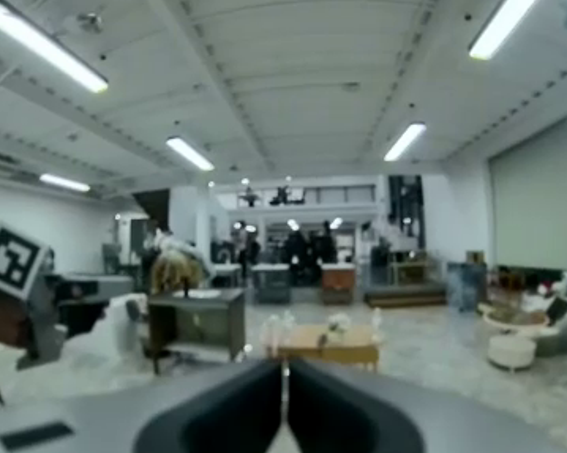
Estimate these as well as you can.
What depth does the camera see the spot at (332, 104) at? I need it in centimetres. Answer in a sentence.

In camera coordinates, the spot at (332, 104) has a depth of 279.2 cm.

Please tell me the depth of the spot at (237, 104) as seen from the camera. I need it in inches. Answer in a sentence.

Looking through the camera, the spot at (237, 104) is about 105.6 in away.

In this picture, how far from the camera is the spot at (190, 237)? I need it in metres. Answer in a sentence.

From the lens, the spot at (190, 237) is about 5.394 m away.

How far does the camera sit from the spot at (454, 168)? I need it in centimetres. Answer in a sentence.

Looking through the camera, the spot at (454, 168) is about 417.3 cm away.

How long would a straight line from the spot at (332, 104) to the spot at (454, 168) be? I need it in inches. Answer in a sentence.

The vector from the spot at (332, 104) to the spot at (454, 168) has a length of 124.7 in.

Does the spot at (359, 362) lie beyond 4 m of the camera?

No.

